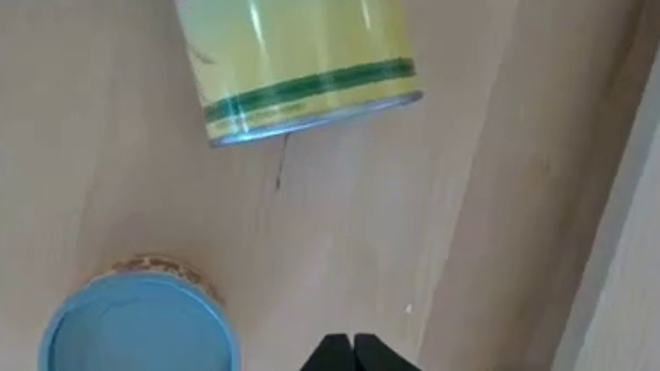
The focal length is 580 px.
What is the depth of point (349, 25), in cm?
14.5
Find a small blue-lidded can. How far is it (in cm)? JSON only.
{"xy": [142, 361], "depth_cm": 19.1}
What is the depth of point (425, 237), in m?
0.228
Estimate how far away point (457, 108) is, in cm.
22.0
